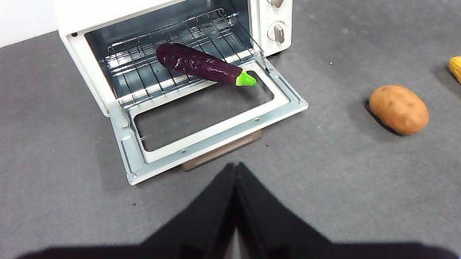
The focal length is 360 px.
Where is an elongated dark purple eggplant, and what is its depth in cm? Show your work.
Location: (199, 63)
Opposite edges: (155, 50), (256, 81)
Size in pixels = sqrt((256 - 155)**2 + (81 - 50)**2) = 106 px
Real size ~ 17.3 cm
Distance = focal length * real size / size in pixels = 360 * 17.3 / 106 = 58.8 cm
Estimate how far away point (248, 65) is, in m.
0.651
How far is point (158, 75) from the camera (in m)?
0.651
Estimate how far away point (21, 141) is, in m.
0.627
